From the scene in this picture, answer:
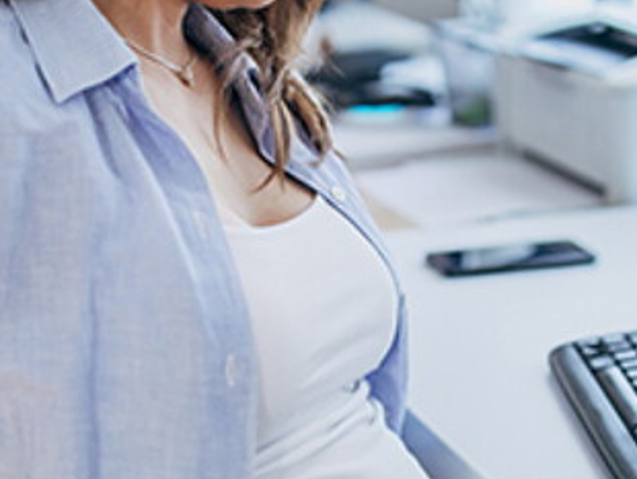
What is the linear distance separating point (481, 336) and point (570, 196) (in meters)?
0.57

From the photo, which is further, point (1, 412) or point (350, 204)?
point (350, 204)

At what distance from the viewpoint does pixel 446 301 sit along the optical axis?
152cm

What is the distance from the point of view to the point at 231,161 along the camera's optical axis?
47.6 inches

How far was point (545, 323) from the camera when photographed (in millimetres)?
1453

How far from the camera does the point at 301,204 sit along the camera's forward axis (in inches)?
47.8

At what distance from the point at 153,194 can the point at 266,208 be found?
217 millimetres

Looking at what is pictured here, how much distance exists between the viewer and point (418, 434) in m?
1.26

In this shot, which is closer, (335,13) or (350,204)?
(350,204)

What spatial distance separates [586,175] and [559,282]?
42 centimetres

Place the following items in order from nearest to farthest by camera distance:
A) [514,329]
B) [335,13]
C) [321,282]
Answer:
[321,282]
[514,329]
[335,13]

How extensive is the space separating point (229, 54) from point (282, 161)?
104mm

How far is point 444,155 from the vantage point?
2.20 metres

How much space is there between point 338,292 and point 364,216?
6.0 inches

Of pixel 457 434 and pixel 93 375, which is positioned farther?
pixel 457 434

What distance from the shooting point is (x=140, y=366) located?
95 centimetres

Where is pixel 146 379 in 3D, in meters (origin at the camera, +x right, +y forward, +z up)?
(-0.10, 0.95, -0.08)

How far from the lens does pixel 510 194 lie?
78.0 inches

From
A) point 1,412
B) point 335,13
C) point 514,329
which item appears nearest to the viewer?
point 1,412

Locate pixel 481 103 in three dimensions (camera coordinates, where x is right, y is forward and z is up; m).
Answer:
(0.24, 2.33, 0.20)

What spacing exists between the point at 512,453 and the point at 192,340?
1.10ft

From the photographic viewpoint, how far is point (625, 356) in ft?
4.23

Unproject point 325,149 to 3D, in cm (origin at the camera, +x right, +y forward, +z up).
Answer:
(1, 130, 7)
